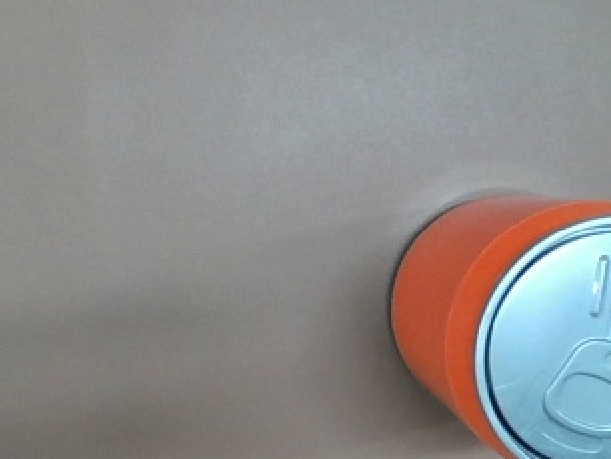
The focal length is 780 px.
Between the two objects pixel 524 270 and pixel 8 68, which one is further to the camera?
pixel 8 68

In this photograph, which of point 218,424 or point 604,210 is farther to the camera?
point 218,424

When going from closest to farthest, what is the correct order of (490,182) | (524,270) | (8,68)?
(524,270)
(8,68)
(490,182)

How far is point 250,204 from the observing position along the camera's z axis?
644 mm

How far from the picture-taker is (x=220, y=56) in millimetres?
635

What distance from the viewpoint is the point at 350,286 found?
2.154ft

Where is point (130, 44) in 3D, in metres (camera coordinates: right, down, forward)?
(-0.141, -0.148, 0.628)

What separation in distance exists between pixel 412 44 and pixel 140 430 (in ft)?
1.29

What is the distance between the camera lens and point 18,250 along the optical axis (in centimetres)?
62.9

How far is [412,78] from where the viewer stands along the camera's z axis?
65.0cm

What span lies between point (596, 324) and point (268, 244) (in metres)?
0.27

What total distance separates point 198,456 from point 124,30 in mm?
361

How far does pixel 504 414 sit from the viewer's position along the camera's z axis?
1.537 ft

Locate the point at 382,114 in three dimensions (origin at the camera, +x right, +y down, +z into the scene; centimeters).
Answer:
(6.0, -9.1, 64.9)

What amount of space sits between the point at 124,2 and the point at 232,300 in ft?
0.84

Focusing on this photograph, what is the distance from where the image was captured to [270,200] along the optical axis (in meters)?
0.65

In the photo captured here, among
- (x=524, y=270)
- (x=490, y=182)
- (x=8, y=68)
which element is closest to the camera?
(x=524, y=270)

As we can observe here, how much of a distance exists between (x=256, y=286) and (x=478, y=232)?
0.648 feet

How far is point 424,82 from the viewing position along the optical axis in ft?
2.13

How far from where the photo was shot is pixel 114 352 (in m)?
0.64

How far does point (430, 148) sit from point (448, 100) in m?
0.04

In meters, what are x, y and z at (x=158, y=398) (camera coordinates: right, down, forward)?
(-0.127, 0.145, 0.648)

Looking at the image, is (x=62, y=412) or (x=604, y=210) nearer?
(x=604, y=210)
